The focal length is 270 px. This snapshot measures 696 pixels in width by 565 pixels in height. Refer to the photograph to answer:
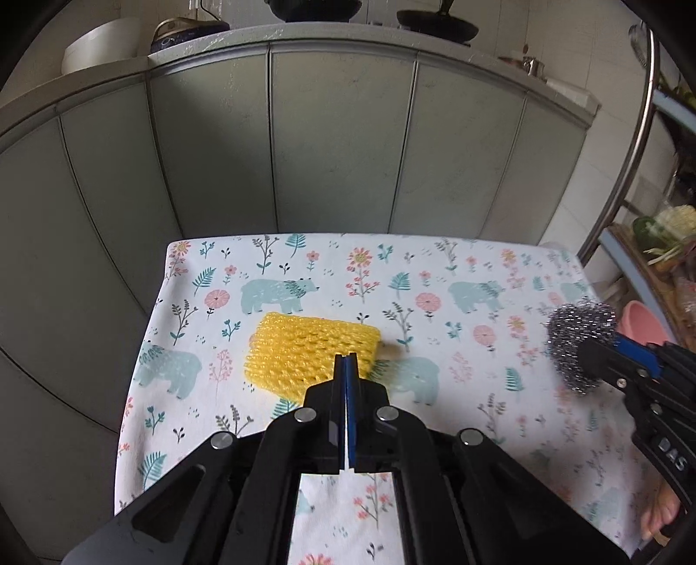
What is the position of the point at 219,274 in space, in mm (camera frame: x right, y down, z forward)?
(-113, -19, 221)

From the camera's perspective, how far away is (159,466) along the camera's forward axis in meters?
0.112

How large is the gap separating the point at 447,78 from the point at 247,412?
867 millimetres

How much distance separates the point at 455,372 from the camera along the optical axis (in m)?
0.180

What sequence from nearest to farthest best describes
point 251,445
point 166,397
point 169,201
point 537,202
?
point 251,445 → point 166,397 → point 169,201 → point 537,202

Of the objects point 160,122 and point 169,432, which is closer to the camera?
point 169,432

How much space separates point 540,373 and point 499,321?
6.3cm

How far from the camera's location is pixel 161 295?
0.194 meters

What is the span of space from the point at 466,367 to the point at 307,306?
0.132m

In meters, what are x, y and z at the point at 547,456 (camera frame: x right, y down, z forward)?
(0.153, 0.122, 0.132)

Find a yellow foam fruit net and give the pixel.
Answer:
(305, 348)

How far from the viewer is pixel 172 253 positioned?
0.735 ft

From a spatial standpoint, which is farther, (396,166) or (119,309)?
(396,166)

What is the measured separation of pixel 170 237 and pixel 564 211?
5.135ft

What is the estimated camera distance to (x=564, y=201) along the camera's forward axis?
81.9 centimetres

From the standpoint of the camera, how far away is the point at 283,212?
0.857 m

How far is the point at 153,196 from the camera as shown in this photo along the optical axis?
0.632 metres

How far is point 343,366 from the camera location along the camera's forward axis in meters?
0.110
